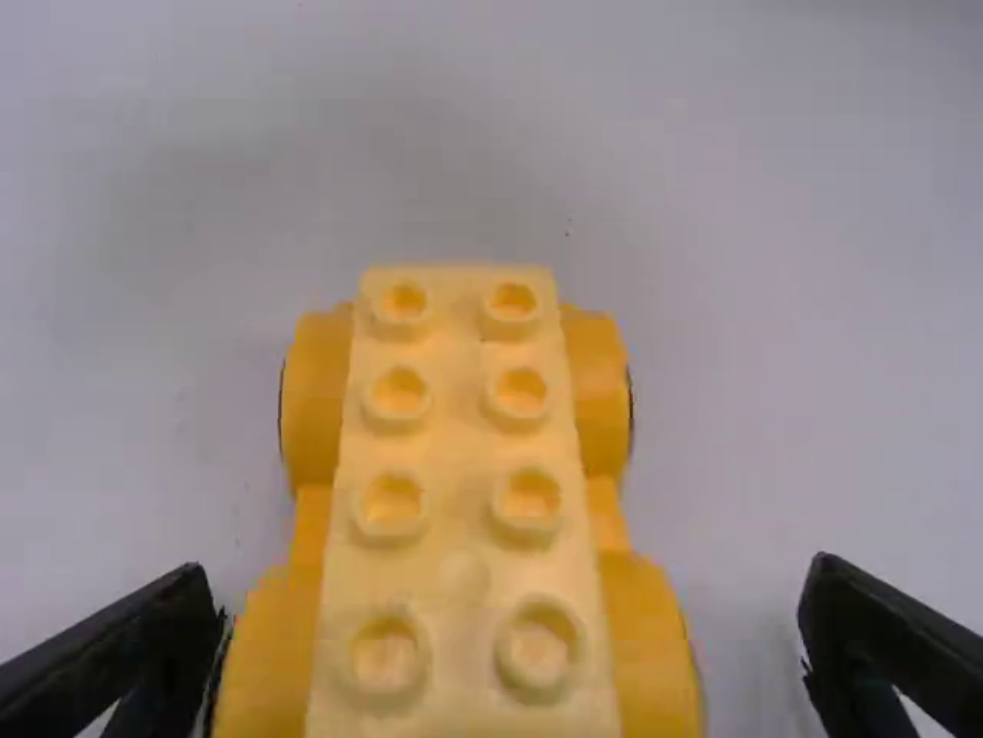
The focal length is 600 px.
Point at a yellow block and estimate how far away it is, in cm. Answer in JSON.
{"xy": [463, 623], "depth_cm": 6.6}
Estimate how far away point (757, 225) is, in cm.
17.7
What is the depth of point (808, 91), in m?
0.229
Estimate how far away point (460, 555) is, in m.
0.071
